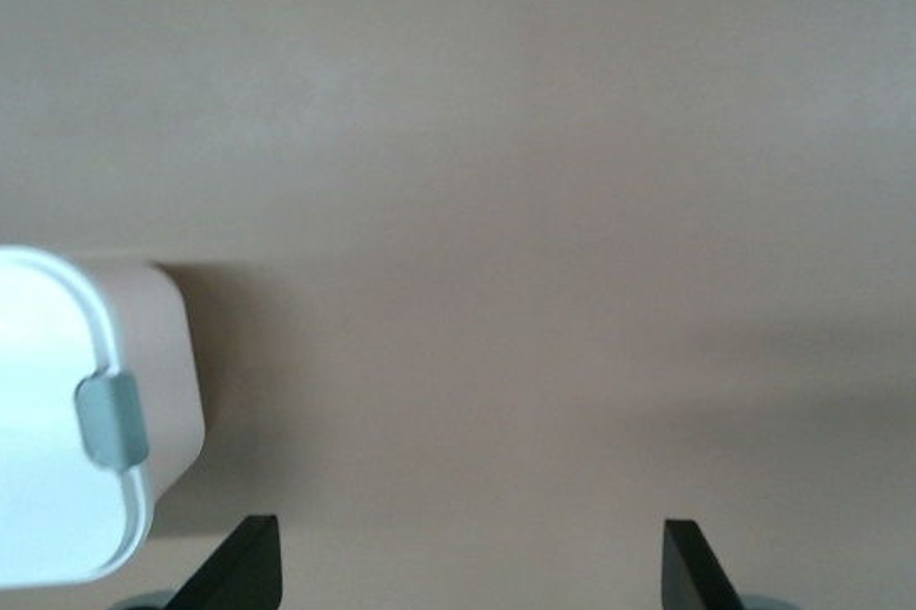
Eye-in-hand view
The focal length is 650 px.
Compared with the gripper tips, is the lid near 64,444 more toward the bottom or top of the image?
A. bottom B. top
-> B. top
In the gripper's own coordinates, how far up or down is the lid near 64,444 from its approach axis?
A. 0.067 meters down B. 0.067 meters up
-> A. 0.067 meters down
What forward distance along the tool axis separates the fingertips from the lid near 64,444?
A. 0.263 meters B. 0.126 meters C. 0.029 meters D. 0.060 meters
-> A. 0.263 meters
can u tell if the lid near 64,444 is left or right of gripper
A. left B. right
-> A. left
